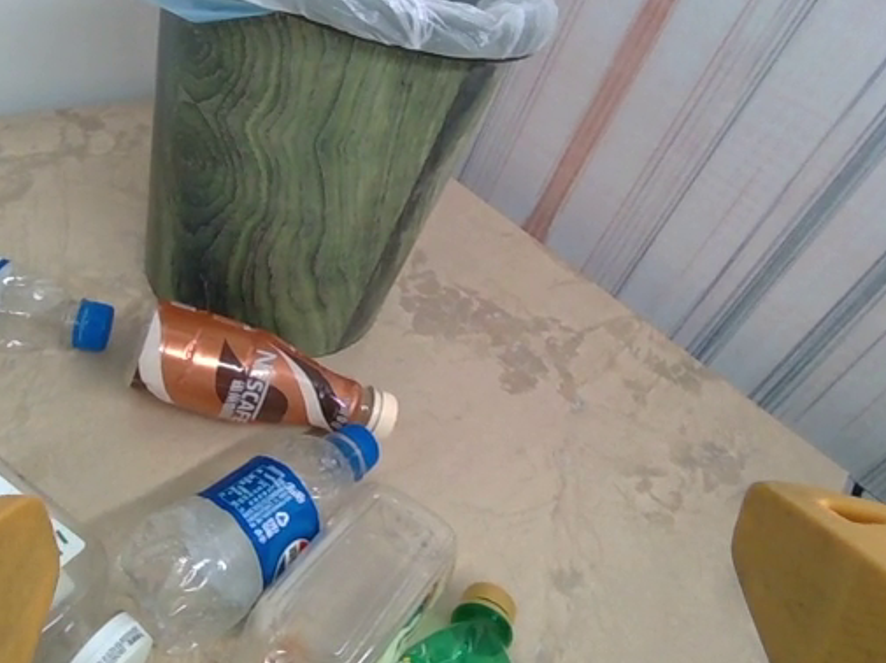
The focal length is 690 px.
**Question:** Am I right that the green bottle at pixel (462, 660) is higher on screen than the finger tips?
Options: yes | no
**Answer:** no

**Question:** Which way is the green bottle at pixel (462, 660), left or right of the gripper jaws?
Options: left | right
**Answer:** right

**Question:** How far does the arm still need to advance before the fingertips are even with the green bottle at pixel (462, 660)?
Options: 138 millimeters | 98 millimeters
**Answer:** 138 millimeters

